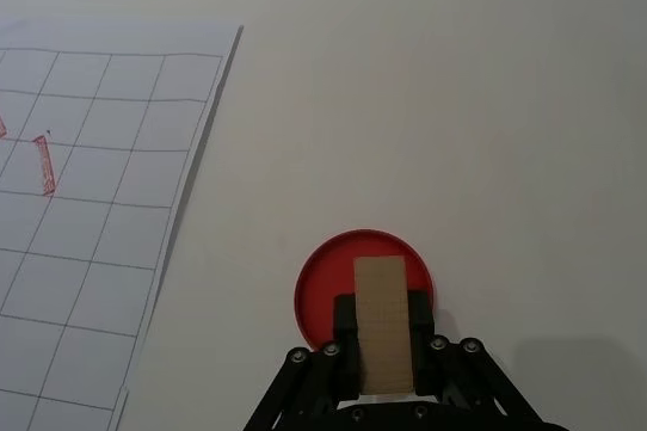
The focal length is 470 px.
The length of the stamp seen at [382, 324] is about 0.05 metres.
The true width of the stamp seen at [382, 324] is 0.02 metres.
